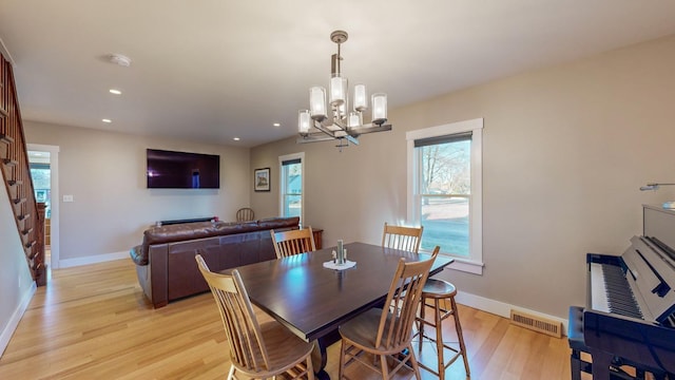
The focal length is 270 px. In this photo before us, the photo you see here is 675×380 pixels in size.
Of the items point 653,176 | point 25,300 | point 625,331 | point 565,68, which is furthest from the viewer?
point 25,300

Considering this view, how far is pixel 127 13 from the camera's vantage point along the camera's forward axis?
67.7 inches

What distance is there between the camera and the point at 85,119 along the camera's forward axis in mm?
4176

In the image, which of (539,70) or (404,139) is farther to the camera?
(404,139)

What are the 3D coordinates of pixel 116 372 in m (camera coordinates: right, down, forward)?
(-1.61, 1.32, 1.93)

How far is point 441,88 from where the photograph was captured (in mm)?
2943

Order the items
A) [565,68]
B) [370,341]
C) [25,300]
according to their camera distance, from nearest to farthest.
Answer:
[370,341] < [565,68] < [25,300]

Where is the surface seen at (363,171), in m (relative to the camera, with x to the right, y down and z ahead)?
(0.39, -0.28, 4.03)

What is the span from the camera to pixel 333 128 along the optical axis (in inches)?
84.4

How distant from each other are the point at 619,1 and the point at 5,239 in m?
5.06

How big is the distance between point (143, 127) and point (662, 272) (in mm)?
6154

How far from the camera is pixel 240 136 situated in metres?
5.44

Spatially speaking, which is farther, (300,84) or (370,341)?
(300,84)

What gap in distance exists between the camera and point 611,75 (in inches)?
86.7

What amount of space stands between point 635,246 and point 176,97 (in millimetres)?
4467

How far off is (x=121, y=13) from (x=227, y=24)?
64 cm

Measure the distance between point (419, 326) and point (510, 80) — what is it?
8.33 feet

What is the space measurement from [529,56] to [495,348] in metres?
2.48

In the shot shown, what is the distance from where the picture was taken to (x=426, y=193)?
341 centimetres

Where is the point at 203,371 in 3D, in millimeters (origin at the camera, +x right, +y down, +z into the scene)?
(-988, 1329, 1954)

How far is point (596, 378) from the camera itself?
3.53 feet

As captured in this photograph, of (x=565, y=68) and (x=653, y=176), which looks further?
(x=565, y=68)

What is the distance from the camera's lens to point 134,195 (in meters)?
5.25
